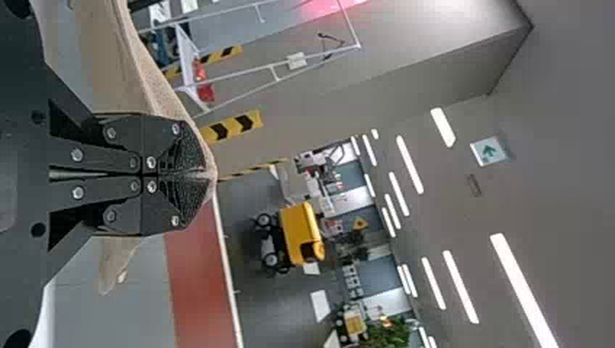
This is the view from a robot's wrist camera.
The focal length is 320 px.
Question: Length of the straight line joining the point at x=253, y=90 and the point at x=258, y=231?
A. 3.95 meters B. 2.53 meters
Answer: B.

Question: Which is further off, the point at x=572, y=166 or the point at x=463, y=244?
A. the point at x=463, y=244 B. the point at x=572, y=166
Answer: A.

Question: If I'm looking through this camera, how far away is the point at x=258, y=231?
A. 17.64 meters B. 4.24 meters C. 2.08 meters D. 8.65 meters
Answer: B.

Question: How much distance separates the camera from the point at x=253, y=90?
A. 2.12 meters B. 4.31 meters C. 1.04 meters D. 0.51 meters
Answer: A.

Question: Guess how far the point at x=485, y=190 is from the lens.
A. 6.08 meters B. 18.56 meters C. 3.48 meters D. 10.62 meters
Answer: C.

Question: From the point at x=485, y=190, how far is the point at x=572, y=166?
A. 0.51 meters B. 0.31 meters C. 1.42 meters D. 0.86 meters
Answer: C.

